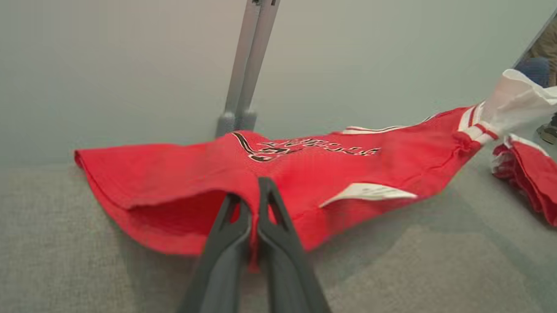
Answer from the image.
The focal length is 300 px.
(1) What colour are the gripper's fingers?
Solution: The gripper's fingers are black.
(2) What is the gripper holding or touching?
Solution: The gripper is pinching a piece of fabric clothing.
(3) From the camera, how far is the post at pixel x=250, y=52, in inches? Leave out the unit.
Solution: 22.8
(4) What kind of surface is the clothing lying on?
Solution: A plain grey, fabric-like surface
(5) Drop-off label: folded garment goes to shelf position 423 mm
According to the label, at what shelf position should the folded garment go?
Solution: The folded garment should go at shelf position 423 mm.
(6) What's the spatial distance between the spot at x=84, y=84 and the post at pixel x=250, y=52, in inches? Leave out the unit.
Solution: 11.8
